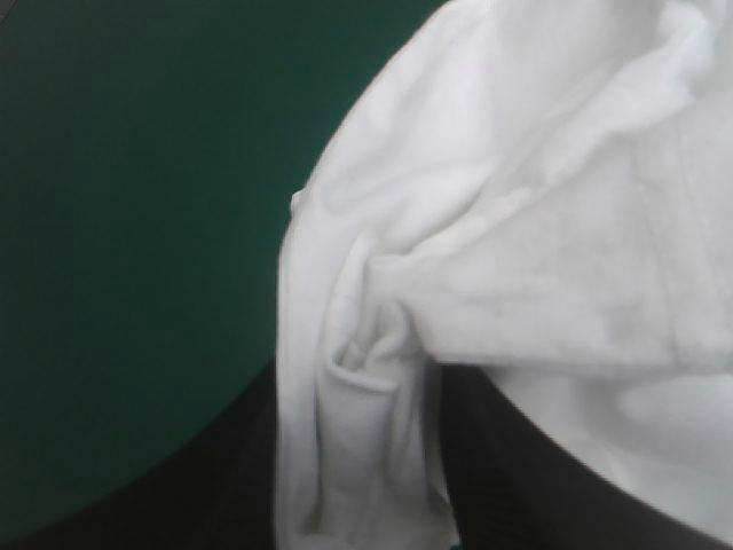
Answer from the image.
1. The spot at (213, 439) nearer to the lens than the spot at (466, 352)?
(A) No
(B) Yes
(B)
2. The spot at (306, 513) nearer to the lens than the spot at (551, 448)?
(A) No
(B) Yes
(A)
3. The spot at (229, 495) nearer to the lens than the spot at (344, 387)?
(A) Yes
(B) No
(A)
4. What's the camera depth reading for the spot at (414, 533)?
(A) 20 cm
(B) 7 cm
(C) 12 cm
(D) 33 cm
(C)
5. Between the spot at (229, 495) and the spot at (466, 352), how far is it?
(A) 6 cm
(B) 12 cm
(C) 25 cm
(A)
